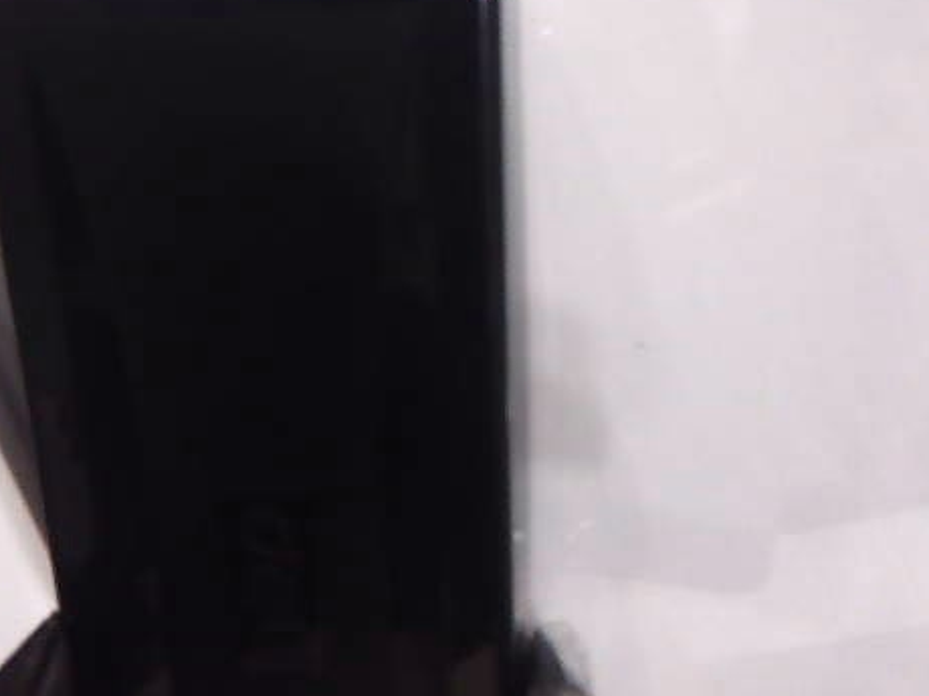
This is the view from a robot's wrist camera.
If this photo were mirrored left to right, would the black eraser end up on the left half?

No

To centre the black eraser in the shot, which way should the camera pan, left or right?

Left

